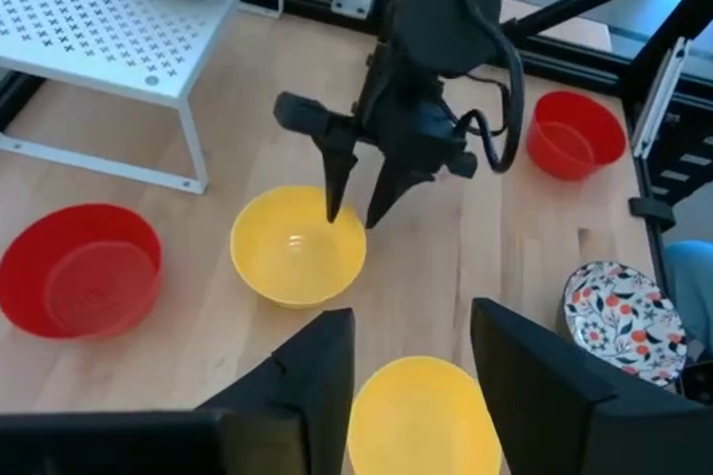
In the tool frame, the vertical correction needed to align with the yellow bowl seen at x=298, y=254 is 102mm down.
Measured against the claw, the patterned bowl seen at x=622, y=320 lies right.
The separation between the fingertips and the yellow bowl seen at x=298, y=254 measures 318mm.
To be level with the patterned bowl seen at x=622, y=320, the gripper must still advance 281mm.
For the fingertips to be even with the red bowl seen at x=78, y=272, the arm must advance 250mm.
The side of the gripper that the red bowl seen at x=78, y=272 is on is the left.
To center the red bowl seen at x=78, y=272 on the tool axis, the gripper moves 268mm left and 102mm down.
